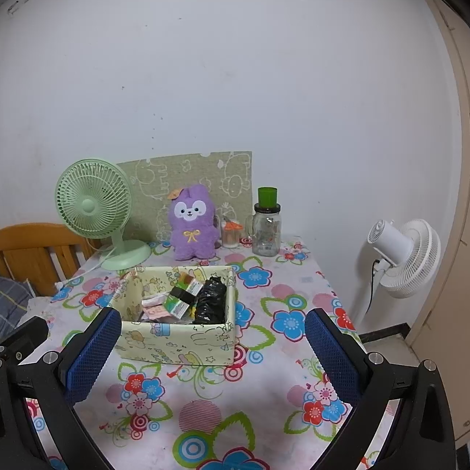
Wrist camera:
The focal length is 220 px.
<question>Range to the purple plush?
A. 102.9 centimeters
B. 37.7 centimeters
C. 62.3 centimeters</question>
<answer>C. 62.3 centimeters</answer>
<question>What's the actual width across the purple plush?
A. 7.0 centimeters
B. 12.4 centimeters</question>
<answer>B. 12.4 centimeters</answer>
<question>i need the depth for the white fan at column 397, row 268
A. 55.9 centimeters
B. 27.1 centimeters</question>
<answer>A. 55.9 centimeters</answer>
